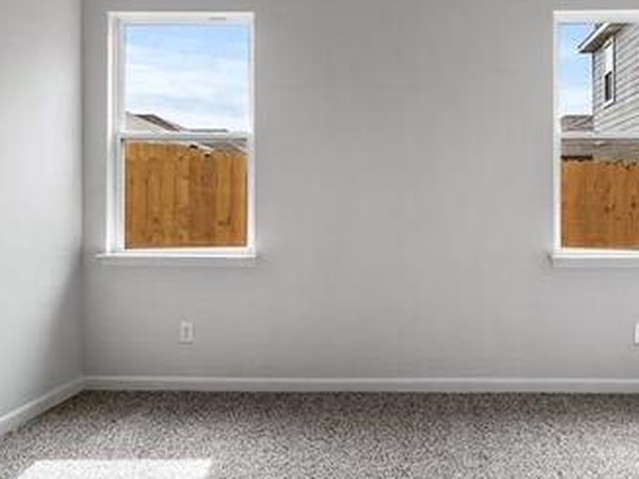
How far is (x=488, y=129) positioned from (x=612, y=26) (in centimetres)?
100

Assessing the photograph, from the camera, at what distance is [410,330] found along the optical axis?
13.5 ft

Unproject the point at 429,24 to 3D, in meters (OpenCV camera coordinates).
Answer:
(0.63, -1.20, 3.96)

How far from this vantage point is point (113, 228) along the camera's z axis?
4364 mm

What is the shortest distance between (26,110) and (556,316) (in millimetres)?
2887

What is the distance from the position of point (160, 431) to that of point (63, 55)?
78.1 inches

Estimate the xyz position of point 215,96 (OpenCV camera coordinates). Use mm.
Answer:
(-558, -828, 4272)

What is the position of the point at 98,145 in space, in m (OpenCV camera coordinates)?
(-1.19, -0.54, 4.29)

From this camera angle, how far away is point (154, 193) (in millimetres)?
4397

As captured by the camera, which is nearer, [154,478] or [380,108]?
[154,478]

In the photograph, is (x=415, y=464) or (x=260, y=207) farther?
(x=260, y=207)

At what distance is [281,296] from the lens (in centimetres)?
420

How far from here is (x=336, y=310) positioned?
13.7 ft

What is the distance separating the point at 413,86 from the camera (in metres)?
4.00

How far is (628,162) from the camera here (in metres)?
3.99

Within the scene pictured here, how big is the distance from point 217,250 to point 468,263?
1.42 metres

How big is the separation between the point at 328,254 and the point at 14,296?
5.02ft

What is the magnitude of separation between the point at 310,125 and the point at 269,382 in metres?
1.43

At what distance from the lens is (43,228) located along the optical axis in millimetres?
3916

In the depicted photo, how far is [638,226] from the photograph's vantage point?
4.02 m

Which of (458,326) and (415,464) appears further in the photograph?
(458,326)
